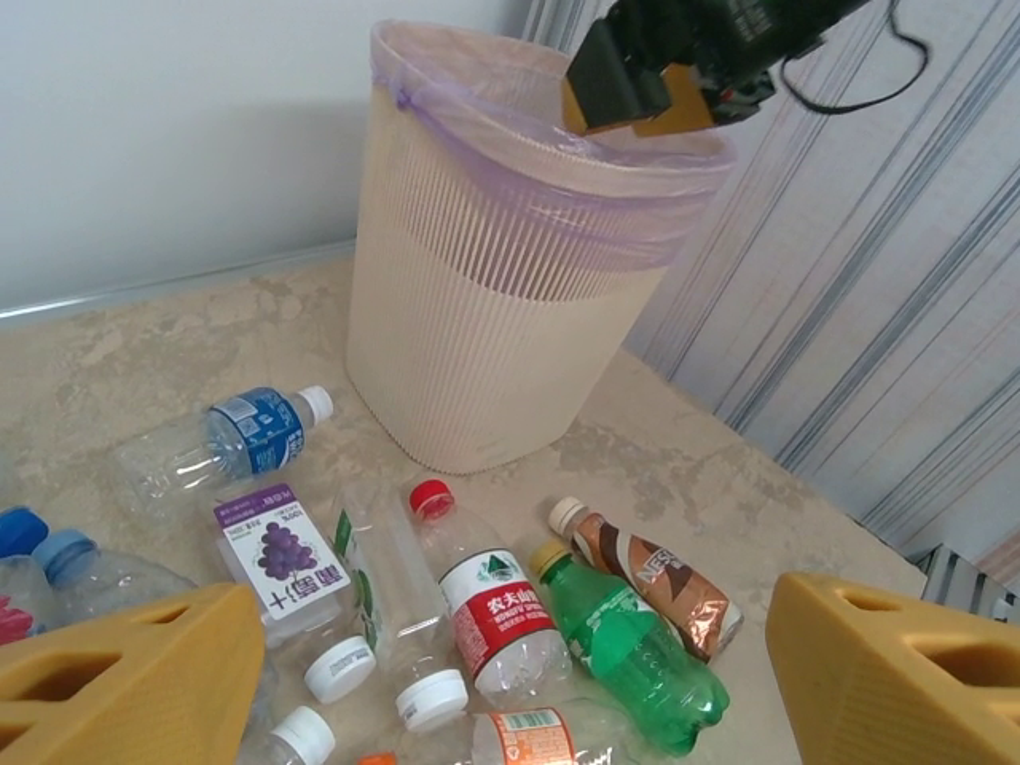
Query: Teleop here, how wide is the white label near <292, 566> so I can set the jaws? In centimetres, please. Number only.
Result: 5.0
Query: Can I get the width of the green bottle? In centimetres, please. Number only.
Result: 5.8
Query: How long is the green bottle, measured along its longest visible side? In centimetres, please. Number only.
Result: 15.6
